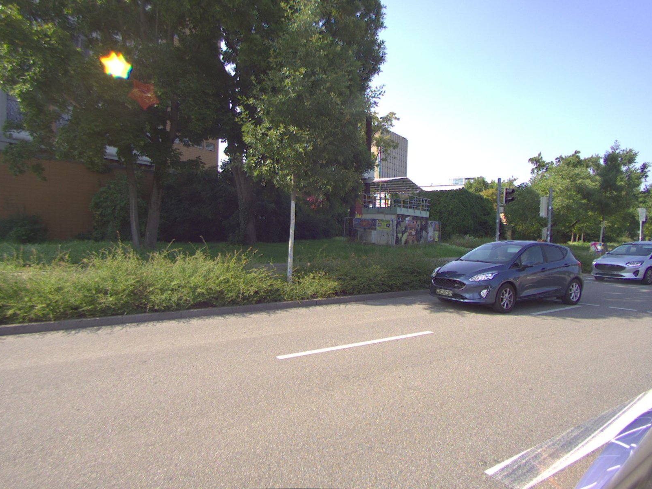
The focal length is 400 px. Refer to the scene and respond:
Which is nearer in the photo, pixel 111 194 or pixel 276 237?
pixel 111 194

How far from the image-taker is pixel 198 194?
89.0 feet

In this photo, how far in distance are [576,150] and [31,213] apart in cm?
5579

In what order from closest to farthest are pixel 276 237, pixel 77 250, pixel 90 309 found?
pixel 90 309 < pixel 77 250 < pixel 276 237

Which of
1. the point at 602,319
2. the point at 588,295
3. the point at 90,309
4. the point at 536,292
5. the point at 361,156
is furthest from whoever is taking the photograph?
the point at 361,156

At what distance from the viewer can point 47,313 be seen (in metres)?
6.33

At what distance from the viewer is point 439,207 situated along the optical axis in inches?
1834

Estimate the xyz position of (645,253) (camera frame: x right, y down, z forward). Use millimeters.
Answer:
(11119, 307, 14915)

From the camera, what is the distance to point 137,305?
23.8 feet

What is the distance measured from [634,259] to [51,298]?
56.5 ft

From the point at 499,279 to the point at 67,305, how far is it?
26.3 ft

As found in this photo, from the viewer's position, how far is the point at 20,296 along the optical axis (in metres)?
6.28

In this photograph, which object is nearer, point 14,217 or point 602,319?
point 602,319

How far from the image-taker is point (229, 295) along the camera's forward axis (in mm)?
7907

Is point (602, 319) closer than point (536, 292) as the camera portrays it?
Yes

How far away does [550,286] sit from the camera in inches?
361

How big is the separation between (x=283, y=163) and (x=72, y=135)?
7.18 meters

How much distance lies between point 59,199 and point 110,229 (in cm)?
326

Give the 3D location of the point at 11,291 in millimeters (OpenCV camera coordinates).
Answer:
(-5147, 750, 6307)

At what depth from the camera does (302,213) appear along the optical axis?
3312 centimetres

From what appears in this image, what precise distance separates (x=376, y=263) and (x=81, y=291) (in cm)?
702

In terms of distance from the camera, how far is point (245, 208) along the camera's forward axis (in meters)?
21.5

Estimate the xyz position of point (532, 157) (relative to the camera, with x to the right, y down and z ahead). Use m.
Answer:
(27.38, -11.11, 55.60)
